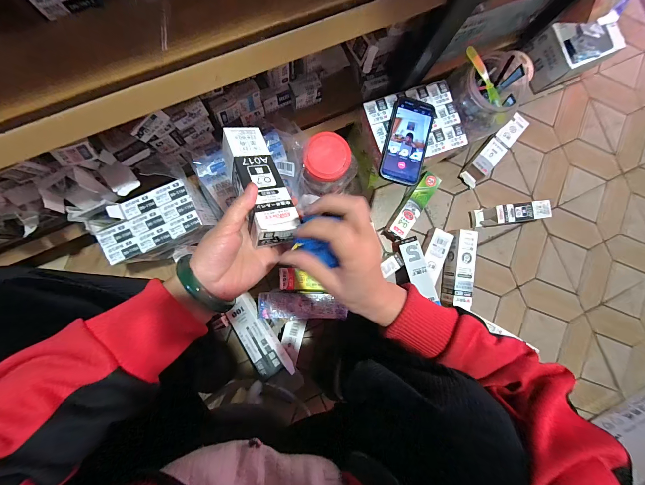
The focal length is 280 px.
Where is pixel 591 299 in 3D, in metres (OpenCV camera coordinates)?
(0.737, 0.157, 0.757)

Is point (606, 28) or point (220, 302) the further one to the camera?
point (606, 28)

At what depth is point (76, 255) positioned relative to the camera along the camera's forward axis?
638 mm

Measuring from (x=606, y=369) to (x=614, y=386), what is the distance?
1.75 inches

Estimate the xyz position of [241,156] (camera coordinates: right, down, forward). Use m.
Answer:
(-0.096, -0.101, 0.327)

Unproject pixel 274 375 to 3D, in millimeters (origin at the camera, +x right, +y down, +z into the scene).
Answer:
(-101, 282, 585)

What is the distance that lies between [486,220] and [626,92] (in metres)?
0.58

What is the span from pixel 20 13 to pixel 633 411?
132.1cm

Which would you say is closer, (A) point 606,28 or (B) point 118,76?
(B) point 118,76

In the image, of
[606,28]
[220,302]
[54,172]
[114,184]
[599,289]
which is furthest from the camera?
[599,289]

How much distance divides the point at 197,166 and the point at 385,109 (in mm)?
368

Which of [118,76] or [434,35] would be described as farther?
[434,35]

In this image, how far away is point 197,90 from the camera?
312 millimetres

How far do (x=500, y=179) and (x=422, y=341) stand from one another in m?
0.66

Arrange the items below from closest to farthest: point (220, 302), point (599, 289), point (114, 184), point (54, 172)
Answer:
point (220, 302), point (54, 172), point (114, 184), point (599, 289)

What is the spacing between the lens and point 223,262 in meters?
0.28

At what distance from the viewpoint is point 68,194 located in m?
0.43

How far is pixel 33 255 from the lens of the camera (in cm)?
53.2

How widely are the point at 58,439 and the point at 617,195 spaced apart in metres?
1.20

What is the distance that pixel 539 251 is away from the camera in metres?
0.74

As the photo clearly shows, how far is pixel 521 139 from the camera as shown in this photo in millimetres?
757

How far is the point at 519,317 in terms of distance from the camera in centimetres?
72.8

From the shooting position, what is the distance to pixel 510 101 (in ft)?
1.91
